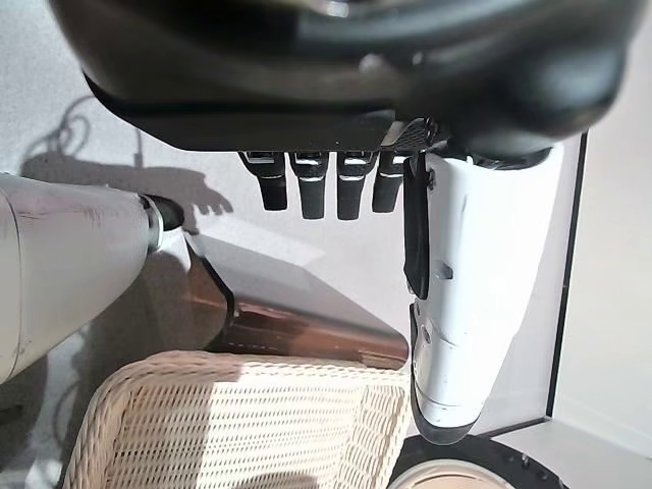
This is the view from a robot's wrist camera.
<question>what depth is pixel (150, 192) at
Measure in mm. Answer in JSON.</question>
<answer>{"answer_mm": 586}</answer>
